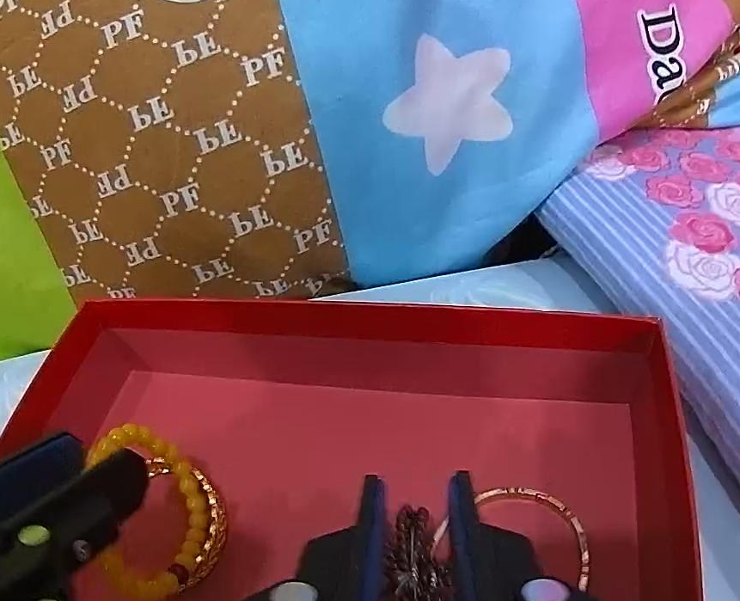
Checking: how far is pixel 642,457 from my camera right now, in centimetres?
16.4 cm
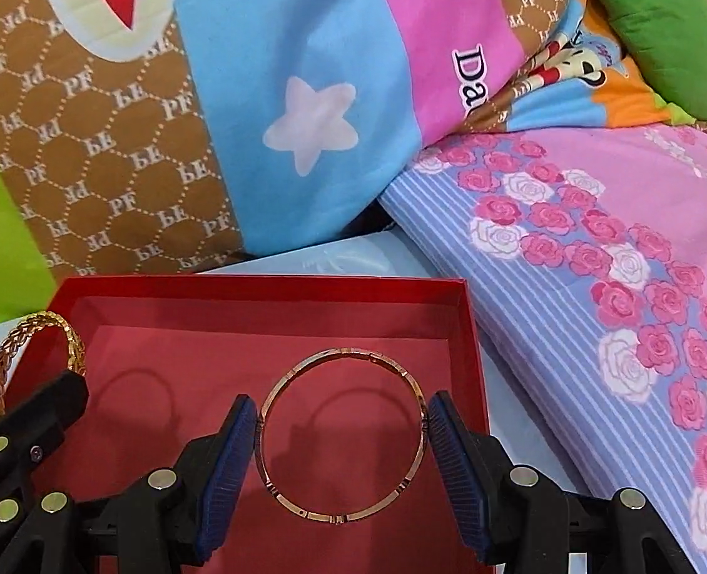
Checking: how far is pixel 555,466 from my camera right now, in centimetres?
15.8 cm
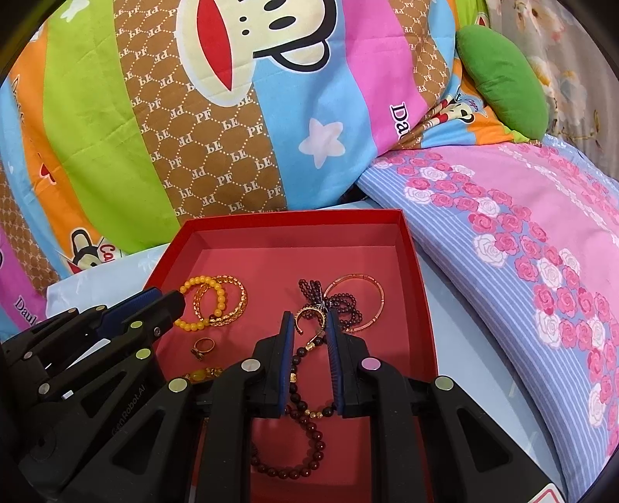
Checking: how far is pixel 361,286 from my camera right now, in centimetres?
22.1 cm
